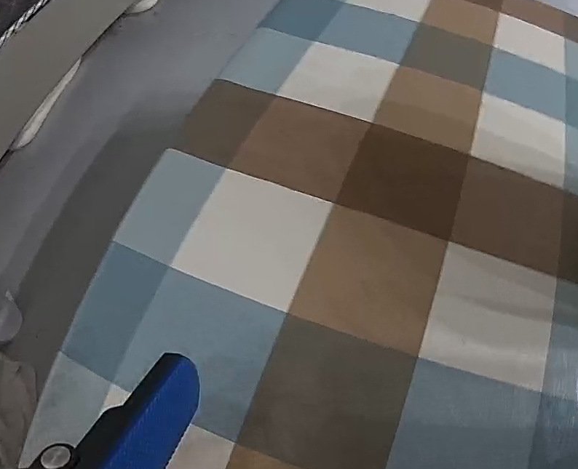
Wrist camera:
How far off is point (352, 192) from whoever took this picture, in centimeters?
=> Around 23.2 centimeters.
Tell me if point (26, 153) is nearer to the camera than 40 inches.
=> Yep.
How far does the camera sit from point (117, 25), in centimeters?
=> Around 89.4 centimeters.
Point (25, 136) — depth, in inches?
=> Around 28.1 inches.
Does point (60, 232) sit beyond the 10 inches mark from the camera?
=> Yep.
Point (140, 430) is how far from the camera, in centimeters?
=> Around 8.6 centimeters.
